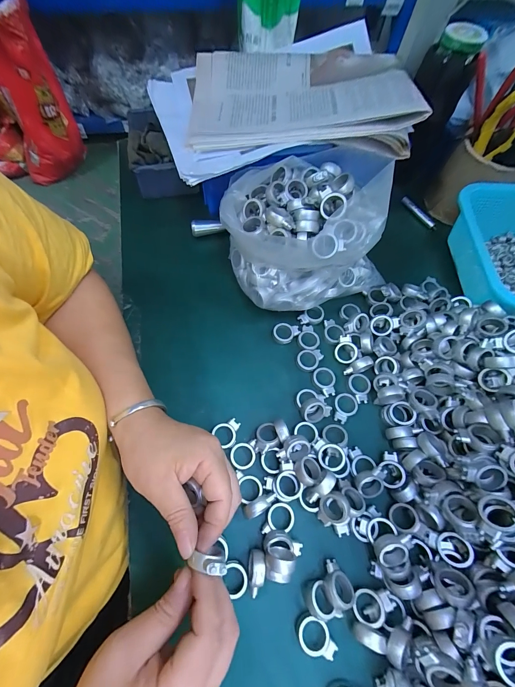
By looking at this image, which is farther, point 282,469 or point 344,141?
point 344,141

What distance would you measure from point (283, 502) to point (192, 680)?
140 millimetres

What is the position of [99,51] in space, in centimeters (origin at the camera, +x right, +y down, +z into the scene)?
(-105.2, -191.8, 189.6)

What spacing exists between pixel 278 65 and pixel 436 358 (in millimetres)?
470

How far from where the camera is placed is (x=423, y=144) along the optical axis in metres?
0.438

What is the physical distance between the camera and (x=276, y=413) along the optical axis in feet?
1.028

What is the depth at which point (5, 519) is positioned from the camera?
14.6 centimetres

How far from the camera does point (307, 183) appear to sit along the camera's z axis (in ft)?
1.017

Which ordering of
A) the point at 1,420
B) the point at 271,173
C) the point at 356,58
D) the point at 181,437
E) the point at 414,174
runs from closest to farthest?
1. the point at 1,420
2. the point at 181,437
3. the point at 271,173
4. the point at 356,58
5. the point at 414,174

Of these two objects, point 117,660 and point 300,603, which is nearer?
point 117,660

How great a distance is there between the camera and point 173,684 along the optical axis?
14.6 cm

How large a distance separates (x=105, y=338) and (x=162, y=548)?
0.204 m

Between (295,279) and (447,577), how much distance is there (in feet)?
1.013

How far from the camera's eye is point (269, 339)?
361mm

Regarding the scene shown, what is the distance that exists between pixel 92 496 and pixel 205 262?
1.057ft

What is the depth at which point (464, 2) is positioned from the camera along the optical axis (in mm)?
1121

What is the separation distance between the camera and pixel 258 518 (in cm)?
26.8

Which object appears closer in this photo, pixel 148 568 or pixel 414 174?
pixel 148 568

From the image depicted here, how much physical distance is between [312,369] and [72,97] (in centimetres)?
261.5

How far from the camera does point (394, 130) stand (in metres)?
0.349

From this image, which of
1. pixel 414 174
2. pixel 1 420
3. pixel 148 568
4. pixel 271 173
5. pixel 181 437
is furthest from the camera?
pixel 414 174

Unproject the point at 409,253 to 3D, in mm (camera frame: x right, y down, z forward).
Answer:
(232, -137, 463)

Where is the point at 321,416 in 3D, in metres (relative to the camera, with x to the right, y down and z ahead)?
(0.068, 0.081, 0.312)
